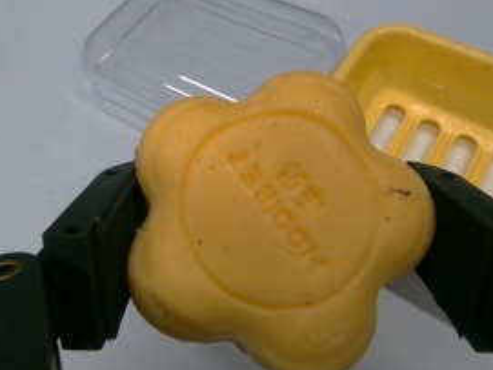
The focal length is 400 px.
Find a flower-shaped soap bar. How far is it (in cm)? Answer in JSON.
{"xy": [290, 223], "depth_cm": 6.8}
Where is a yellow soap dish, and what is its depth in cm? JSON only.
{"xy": [468, 113], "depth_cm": 18.6}
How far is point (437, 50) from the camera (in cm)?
17.9
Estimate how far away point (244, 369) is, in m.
0.154
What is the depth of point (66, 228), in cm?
6.7
